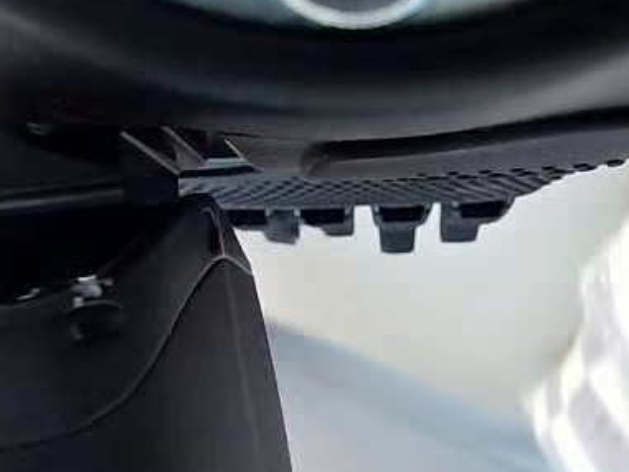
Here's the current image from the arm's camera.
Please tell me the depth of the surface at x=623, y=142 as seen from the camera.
Roughly 72 millimetres
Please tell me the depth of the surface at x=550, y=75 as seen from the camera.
Roughly 58 millimetres
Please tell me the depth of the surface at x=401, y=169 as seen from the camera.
Roughly 78 millimetres
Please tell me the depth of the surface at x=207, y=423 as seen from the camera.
Roughly 63 millimetres
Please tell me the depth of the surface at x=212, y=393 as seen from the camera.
Roughly 66 millimetres
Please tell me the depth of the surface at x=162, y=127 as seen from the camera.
Roughly 66 millimetres
